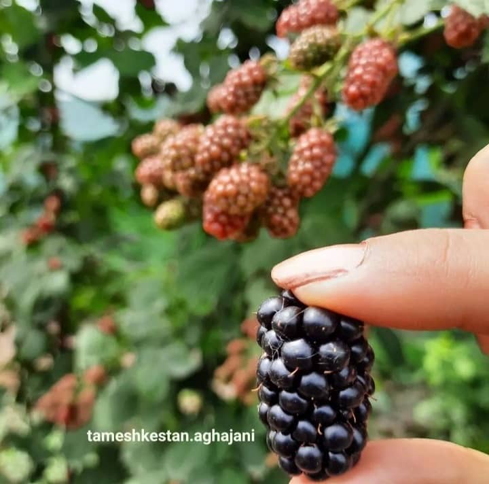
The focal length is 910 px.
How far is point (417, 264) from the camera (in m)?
0.246
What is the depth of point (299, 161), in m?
0.298
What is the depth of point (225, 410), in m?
0.431
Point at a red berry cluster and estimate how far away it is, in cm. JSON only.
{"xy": [369, 73], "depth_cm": 29.0}
